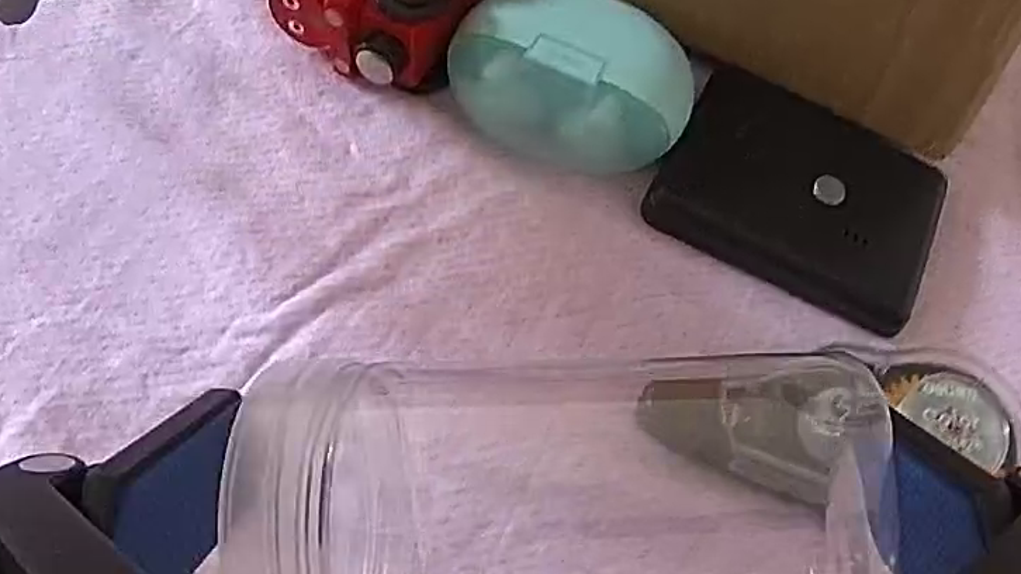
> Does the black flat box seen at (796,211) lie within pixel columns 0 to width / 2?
No.
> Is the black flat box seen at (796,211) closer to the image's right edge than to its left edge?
Yes.
